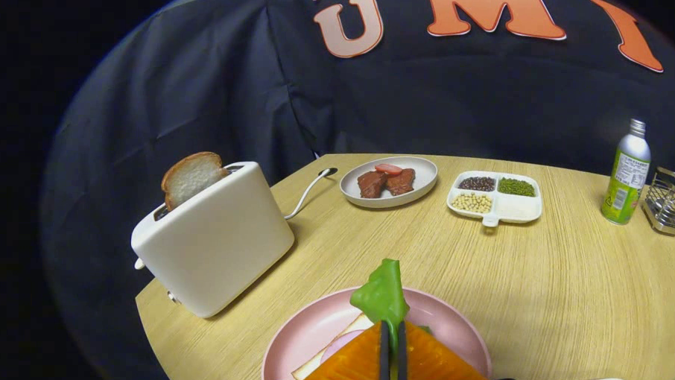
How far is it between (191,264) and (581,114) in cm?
81.9

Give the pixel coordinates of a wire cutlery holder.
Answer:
(669, 201)

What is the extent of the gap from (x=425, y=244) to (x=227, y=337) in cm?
31.2

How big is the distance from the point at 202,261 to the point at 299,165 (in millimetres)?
911

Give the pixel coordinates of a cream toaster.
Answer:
[217,242]

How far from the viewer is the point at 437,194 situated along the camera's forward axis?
1.357 feet

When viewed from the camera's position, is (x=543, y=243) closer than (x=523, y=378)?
No

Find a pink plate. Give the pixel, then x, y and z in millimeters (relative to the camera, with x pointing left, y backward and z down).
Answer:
(299, 335), at (47, -202, 161)

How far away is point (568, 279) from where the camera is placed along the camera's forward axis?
16.1 cm

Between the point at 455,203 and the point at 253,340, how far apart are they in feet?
1.202

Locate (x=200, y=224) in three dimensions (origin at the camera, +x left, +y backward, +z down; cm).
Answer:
(17.0, -26.3, 3.9)

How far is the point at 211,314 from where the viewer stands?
273 mm

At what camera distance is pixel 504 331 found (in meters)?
0.150

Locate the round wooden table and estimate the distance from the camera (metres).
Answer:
(582, 298), 0.131 metres

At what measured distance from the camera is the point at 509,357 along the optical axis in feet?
0.402

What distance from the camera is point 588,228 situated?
207 millimetres

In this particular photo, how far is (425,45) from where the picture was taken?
0.561 meters

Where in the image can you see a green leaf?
[382, 294]

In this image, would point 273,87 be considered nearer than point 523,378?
No

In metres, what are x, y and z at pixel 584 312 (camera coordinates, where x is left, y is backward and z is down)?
(-0.239, -0.115, 0.133)

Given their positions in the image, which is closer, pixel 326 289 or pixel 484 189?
pixel 326 289

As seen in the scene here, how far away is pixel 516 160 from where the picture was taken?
0.534 meters

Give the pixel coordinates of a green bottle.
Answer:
(626, 171)
